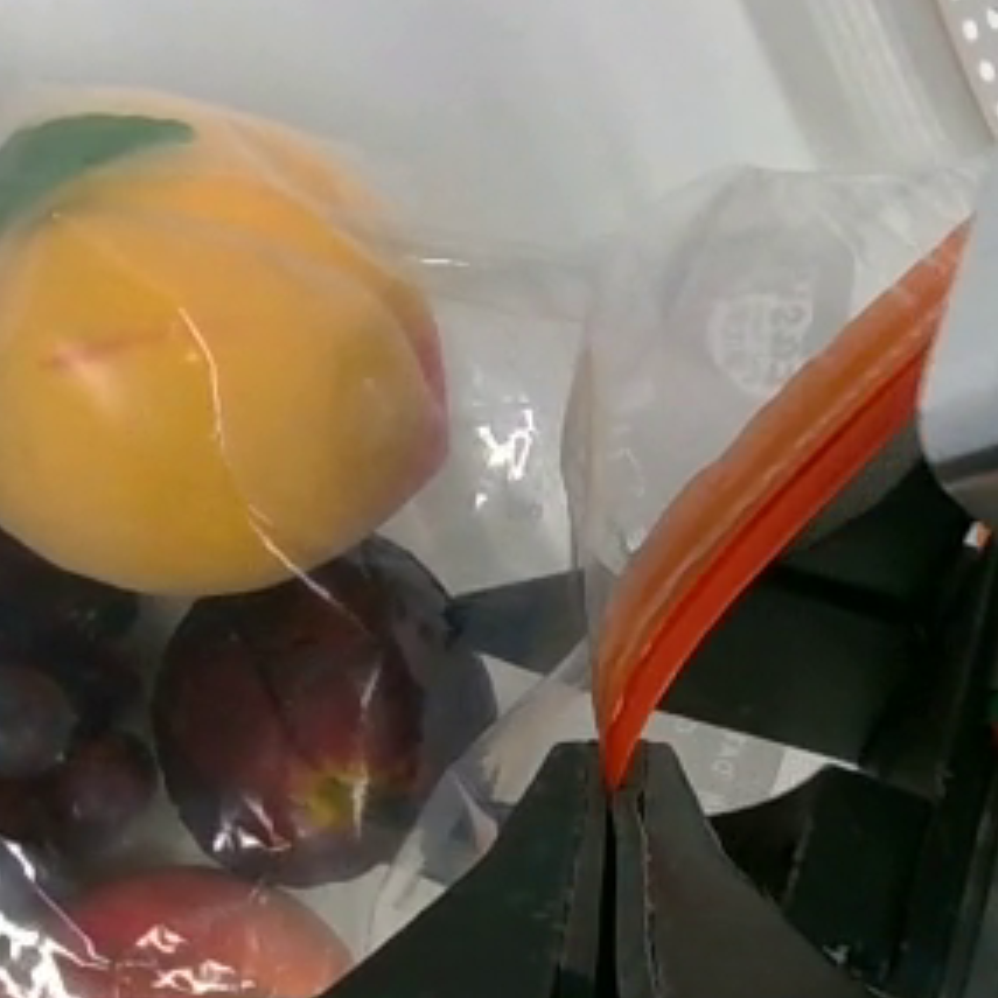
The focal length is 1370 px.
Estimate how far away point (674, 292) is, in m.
0.324
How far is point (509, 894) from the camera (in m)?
0.101
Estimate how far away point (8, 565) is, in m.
0.241
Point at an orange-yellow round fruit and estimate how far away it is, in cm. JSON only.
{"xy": [183, 376], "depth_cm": 20.7}
